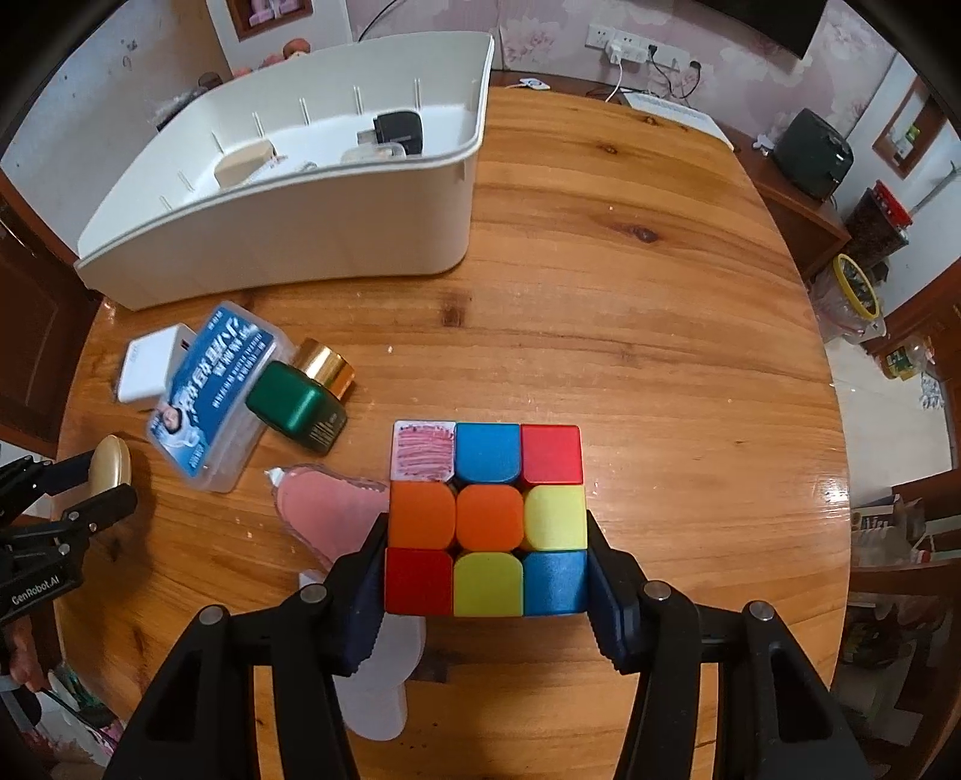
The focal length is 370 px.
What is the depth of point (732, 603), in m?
0.15
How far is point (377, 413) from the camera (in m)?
0.17
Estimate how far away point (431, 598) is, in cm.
9.1
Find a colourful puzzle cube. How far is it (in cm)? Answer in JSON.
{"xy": [487, 519], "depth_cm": 9.9}
